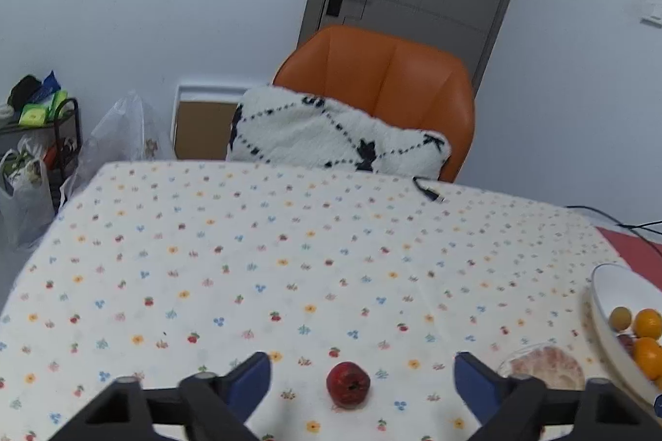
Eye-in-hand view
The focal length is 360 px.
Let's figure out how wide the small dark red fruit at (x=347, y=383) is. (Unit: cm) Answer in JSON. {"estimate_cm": 2.5}
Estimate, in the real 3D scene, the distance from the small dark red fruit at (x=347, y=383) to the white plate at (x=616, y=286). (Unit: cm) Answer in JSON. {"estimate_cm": 34.1}
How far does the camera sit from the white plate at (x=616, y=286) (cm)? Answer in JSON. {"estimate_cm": 34.3}
